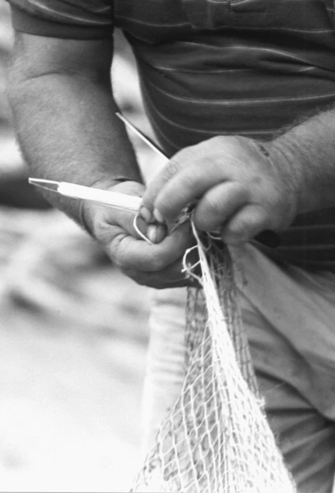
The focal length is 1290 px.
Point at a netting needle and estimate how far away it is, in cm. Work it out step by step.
Pixel: (90, 194)
Edges: (28, 180), (140, 204)
Apparent size = √((140 − 28)² + (204 − 180)²) = 115 px
Real size ≈ 10.5 cm
Depth = focal length × real size ÷ apparent size = 1290 × 10.5 ÷ 115 = 117.8 cm
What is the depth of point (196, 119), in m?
1.375
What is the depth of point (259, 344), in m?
1.453
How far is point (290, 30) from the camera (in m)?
1.283
